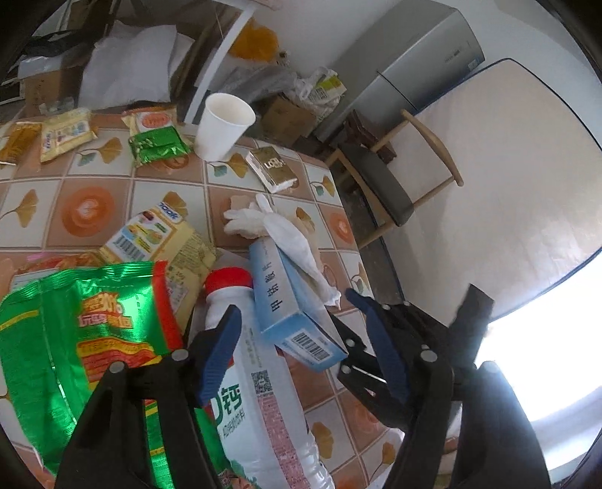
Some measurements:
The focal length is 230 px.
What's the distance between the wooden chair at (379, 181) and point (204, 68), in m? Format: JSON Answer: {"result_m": 1.135}
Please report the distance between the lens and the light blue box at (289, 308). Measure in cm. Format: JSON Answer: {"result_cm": 13.6}
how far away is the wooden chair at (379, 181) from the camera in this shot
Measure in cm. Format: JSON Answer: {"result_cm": 87.7}
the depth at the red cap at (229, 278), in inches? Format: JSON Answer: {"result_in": 6.7}
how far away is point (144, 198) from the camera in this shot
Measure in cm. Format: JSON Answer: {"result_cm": 21.2}
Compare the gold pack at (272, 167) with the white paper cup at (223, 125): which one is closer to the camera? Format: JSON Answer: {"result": "white paper cup"}
